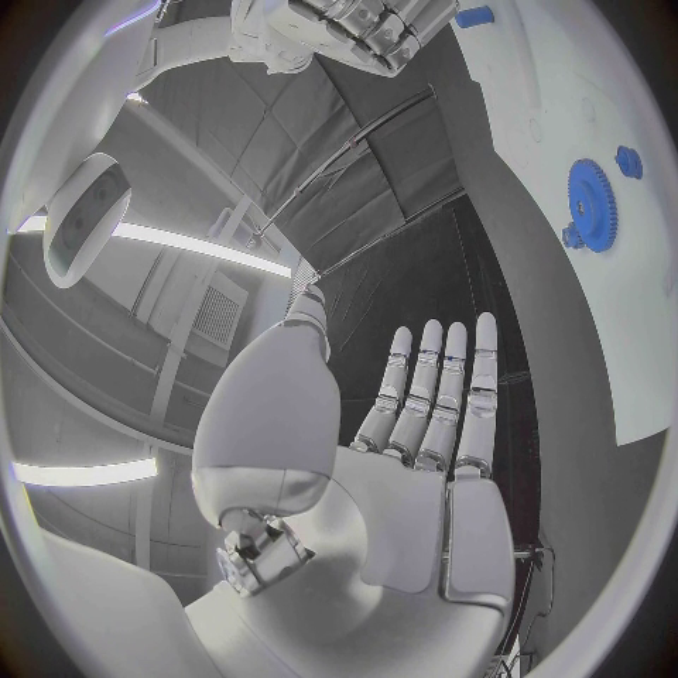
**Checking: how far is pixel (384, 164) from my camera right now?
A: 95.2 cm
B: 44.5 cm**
A

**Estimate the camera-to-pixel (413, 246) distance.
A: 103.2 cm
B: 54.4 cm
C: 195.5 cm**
A

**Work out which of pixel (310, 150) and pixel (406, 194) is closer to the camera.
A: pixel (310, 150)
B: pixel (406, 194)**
A

